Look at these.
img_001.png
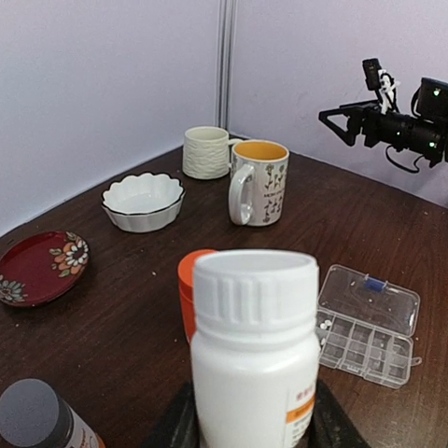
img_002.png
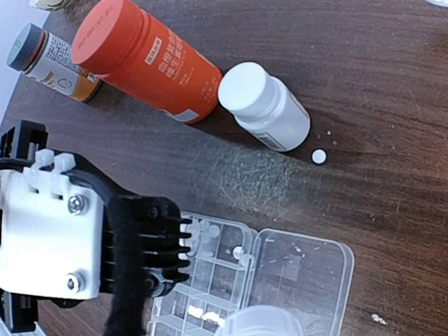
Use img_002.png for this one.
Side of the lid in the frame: left.
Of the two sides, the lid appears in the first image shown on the right.
